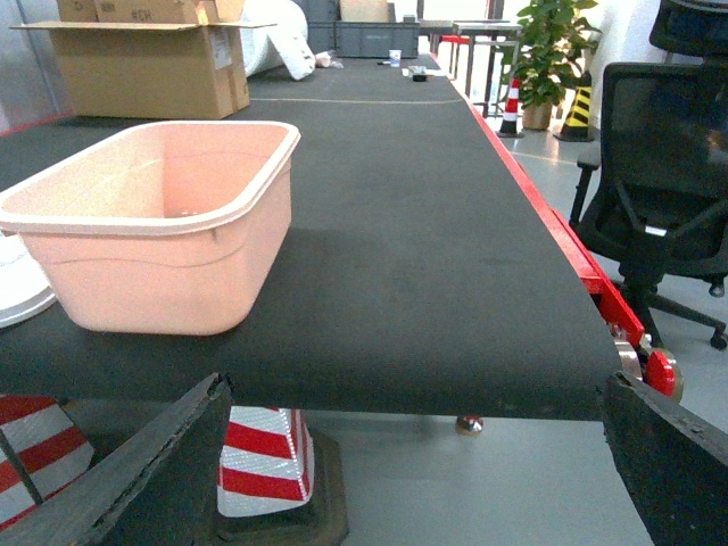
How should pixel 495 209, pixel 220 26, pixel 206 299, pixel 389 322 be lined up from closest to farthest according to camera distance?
pixel 206 299, pixel 389 322, pixel 495 209, pixel 220 26

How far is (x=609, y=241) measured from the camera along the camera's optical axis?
5.021 ft

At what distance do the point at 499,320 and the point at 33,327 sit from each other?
0.511m

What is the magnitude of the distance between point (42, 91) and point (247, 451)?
1270 mm

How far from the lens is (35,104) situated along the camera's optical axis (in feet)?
4.457

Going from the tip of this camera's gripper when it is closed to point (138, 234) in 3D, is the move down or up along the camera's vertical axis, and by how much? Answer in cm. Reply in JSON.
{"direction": "up", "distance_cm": 6.2}

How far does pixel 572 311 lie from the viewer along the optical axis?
51.6cm

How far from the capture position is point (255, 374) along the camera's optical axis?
46.1 cm

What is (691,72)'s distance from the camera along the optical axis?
3.849 feet

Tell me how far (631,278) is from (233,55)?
1.453 metres

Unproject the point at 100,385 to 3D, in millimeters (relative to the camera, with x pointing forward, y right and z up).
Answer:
(470, -281, -106)

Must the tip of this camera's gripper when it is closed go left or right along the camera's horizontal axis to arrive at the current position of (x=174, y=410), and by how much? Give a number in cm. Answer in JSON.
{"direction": "left", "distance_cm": 4.7}

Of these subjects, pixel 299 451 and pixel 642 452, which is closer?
pixel 642 452

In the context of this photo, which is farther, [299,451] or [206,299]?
[299,451]

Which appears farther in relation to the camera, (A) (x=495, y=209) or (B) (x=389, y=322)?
(A) (x=495, y=209)

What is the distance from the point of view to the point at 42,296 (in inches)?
20.41

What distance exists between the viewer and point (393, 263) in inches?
24.04

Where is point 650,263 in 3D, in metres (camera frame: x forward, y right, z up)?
(1.428, 0.876, 0.062)

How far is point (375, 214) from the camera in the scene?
2.467 feet

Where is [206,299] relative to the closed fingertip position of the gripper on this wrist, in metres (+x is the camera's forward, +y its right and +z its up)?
(0.329, -0.165, 0.007)

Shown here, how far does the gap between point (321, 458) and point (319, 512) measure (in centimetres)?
15.3

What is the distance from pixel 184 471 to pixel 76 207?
20.71 inches

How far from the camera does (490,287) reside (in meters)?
0.560

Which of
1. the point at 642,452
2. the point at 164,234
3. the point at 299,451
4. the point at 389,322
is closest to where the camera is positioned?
the point at 642,452

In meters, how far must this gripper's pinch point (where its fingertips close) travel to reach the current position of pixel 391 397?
0.373

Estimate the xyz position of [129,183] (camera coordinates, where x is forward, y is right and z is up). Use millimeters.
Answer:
(597, -319, 131)

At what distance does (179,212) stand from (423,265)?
36.9 centimetres
